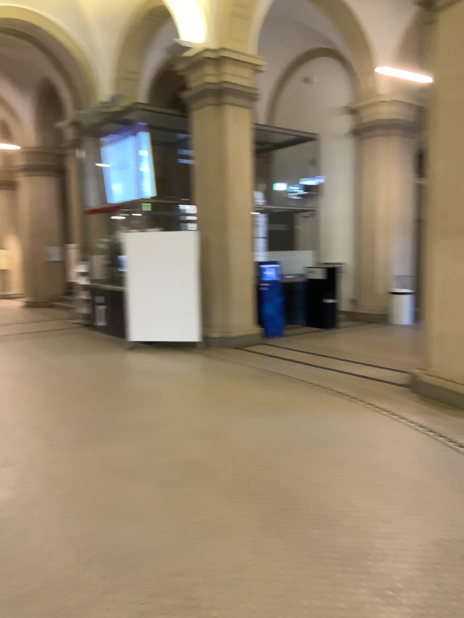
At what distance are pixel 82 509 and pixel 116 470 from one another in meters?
0.56

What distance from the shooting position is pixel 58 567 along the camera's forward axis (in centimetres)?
262

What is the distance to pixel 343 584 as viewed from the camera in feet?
8.04

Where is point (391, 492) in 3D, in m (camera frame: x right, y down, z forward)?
(1.04, 1.23, 3.35)

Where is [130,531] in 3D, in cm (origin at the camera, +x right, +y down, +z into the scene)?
(-57, 130, 294)

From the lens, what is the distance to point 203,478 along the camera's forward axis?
361 cm

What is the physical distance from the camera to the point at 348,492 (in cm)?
335

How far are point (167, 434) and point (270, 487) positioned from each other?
1282 millimetres

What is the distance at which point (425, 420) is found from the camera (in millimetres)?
4660

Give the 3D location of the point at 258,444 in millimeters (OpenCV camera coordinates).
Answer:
(223, 1152, 4195)

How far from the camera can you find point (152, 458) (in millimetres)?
3951

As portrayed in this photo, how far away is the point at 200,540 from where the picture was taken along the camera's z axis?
2.83m

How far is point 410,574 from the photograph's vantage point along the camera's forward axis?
251 cm

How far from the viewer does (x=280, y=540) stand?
9.26 ft
